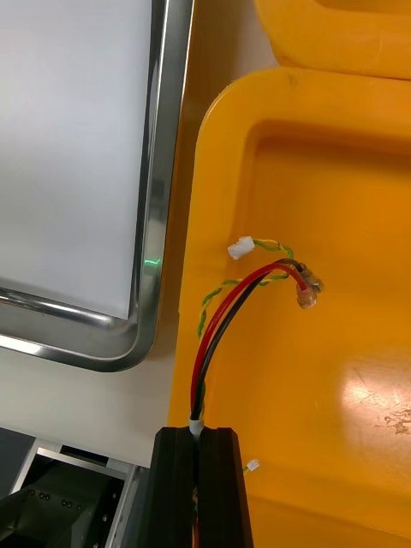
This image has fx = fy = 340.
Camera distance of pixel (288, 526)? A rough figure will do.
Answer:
26 cm
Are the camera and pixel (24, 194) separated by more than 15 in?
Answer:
no
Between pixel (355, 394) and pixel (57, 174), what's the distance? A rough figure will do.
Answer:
23 cm
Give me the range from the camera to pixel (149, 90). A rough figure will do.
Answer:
17 cm
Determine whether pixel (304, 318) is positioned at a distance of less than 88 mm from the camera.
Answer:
no
